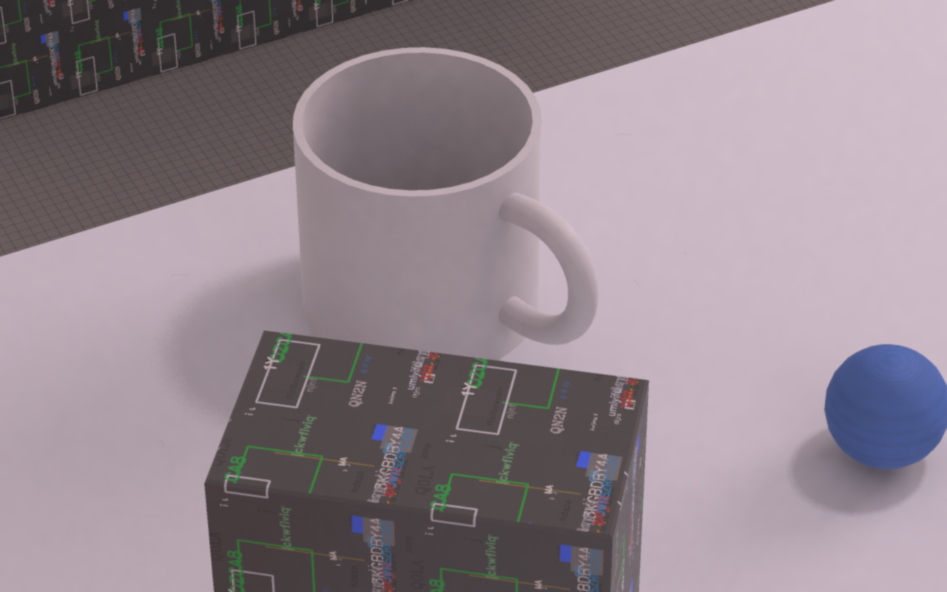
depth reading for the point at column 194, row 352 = 965 mm.
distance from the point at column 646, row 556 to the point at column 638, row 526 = 149 mm.
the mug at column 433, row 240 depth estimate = 916 mm.
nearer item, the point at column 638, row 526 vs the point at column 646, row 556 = The point at column 638, row 526.
